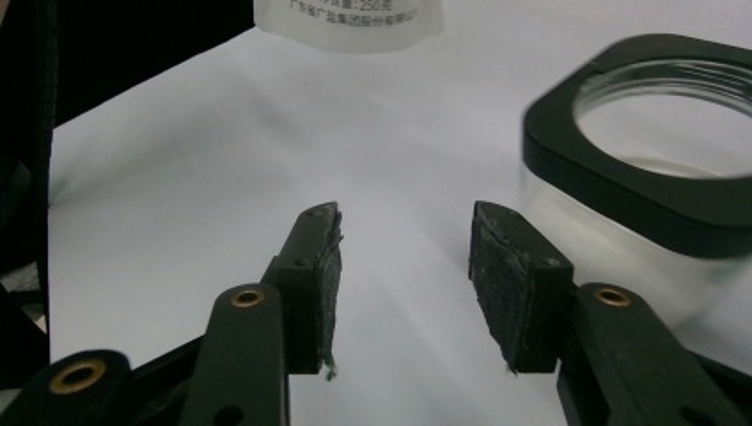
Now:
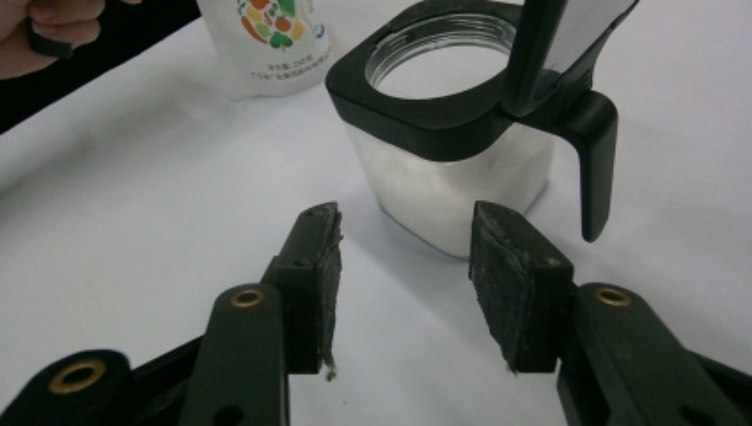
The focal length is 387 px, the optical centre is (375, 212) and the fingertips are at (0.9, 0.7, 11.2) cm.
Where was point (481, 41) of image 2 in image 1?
[716, 96]
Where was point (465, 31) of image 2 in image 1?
[695, 80]
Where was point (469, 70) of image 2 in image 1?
[682, 125]
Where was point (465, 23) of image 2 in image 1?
[697, 72]
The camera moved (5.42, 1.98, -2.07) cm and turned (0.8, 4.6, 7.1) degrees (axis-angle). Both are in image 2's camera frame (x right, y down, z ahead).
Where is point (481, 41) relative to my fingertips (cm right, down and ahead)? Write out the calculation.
Match in image 1: (716, 96)
Lens distortion: small
With the camera's turn undone = (716, 96) rotated by (-0.8, -4.6, -7.1) degrees = (648, 72)
Shift in x = 648 - 481 = 167 px
Pixels from centre = 648 - 375 = 273 px
Depth = (focal length · move right - pixels from centre · move ahead) / shift = (387 · 5.42 - 273 · (-2.07)) / 167 = (2097.54 - (-565.11)) / 167 = 2662.65 / 167 = 15.9 cm
Right of the camera = (x - centre x) · depth / focal length = (481 - 375) · 15.9 / 387 = 4.4 cm
Down from the camera = (y - centre y) · depth / focal length = (41 - 212) · 15.9 / 387 = -7.0 cm
Offset = (right, down, depth) - fingertips = (4.4, -7.0, 15.9) - (0.9, 0.7, 11.2) = (3.5, -7.7, 4.7) cm
Would the fingertips close on that exact spot? no
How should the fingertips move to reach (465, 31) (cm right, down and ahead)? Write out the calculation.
Match in image 1: (695, 80)
Lens distortion: small
With the camera's turn undone = (695, 80) rotated by (-0.8, -4.6, -7.1) degrees = (628, 59)
Shift in x = 628 - 465 = 163 px
Pixels from centre = 628 - 375 = 253 px
Depth = (focal length · move right - pixels from centre · move ahead) / shift = (387 · 5.42 - 253 · (-2.07)) / 163 = (2097.54 - (-523.71)) / 163 = 2621.25 / 163 = 16.1 cm
Right of the camera = (x - centre x) · depth / focal length = (465 - 375) · 16.1 / 387 = 3.7 cm
Down from the camera = (y - centre y) · depth / focal length = (31 - 212) · 16.1 / 387 = -7.5 cm
Offset = (right, down, depth) - fingertips = (3.7, -7.5, 16.1) - (0.9, 0.7, 11.2) = (2.8, -8.2, 4.9) cm
Would the fingertips close on that exact spot? no
